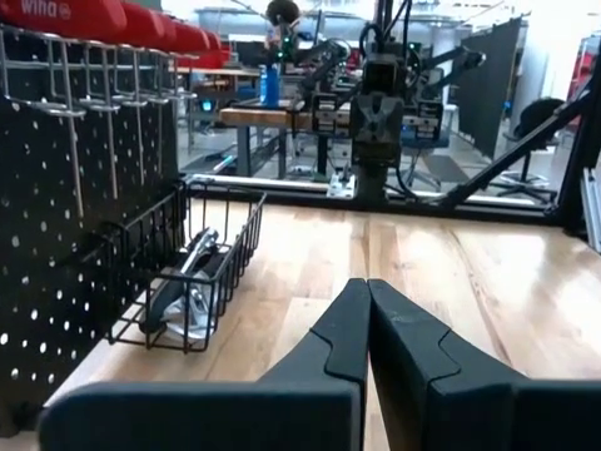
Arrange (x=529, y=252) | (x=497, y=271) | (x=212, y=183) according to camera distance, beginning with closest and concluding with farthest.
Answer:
(x=497, y=271)
(x=529, y=252)
(x=212, y=183)

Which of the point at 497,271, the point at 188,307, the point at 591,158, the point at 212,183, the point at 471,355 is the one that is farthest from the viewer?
the point at 212,183

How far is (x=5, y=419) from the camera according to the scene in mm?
260

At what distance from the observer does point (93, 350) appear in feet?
1.120

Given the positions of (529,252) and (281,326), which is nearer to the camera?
(281,326)

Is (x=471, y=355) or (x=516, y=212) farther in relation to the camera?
(x=516, y=212)

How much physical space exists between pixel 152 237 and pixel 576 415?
0.444 meters

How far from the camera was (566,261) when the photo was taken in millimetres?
570

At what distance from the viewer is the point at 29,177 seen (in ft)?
0.868

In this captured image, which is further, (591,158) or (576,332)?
(591,158)

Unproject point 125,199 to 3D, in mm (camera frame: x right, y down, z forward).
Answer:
(-158, -23, 382)

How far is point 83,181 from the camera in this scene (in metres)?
0.317

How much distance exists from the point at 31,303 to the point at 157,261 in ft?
0.615

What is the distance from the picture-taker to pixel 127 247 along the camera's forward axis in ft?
1.238

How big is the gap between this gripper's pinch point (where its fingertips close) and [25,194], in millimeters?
245

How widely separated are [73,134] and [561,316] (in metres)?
0.502

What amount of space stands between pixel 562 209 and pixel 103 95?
73.8cm

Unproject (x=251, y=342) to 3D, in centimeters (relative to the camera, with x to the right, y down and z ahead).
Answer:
(-4.6, 11.0, 38.4)

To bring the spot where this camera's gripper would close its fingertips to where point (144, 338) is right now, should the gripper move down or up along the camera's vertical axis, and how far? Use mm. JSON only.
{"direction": "down", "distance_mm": 80}

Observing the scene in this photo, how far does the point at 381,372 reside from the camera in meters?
0.086

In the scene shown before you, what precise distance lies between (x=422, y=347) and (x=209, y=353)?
33.3 centimetres

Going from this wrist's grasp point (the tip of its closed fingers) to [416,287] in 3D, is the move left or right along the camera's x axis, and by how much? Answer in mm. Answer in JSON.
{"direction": "right", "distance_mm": 124}

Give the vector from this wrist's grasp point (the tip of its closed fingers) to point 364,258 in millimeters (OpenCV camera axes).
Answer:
(72, 26, 456)

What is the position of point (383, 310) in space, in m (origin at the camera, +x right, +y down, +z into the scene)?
(0.018, 0.018, 0.084)

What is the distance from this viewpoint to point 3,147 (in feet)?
0.794

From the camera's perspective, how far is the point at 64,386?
324 mm

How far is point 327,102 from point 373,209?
0.763 feet
